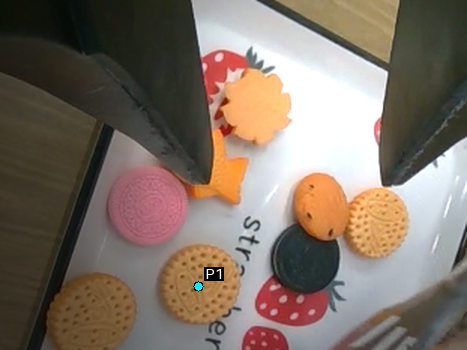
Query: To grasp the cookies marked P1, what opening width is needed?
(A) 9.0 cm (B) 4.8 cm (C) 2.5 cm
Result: B
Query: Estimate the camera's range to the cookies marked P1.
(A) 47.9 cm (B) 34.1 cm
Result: B
